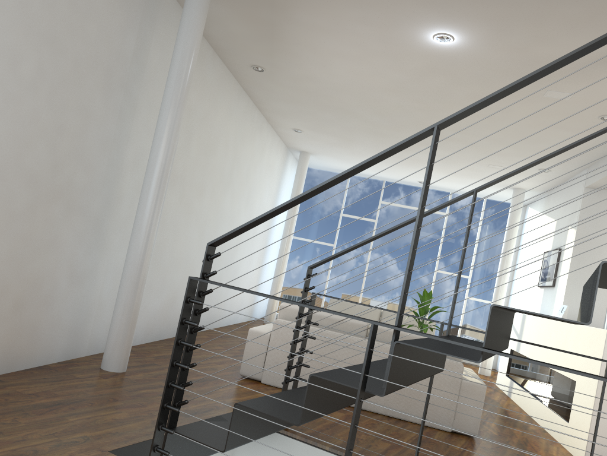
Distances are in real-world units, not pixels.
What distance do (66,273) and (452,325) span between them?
209cm

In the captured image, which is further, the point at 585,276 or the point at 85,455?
the point at 585,276

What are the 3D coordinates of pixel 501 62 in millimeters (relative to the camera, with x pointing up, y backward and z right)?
(1170, -3425, 1289)

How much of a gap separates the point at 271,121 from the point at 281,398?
4.54 metres

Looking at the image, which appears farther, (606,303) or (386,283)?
(386,283)

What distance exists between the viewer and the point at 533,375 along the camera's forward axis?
4673 mm

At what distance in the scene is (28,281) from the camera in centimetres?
265

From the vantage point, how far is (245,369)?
11.9 ft

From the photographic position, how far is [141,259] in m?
3.11

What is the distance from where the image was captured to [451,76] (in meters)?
3.81

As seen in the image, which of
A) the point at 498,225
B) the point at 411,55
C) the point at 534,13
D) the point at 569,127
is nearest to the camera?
the point at 534,13

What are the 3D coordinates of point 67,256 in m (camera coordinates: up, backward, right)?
(-0.08, -2.93, -1.31)

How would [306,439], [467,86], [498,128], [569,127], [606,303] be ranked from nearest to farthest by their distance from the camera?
[306,439], [467,86], [569,127], [498,128], [606,303]

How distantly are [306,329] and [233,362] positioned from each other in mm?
1506

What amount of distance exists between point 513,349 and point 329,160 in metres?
3.48

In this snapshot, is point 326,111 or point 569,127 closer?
point 569,127

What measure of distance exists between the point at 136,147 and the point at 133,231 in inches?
24.2

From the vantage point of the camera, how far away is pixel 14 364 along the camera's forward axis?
8.78ft

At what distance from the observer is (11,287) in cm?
255

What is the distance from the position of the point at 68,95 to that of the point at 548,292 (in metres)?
5.11

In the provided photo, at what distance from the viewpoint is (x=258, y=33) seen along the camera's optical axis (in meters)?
3.78

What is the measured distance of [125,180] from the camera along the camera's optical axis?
3.35 m

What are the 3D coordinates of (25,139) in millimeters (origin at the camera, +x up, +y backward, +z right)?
(473, -2442, -1293)
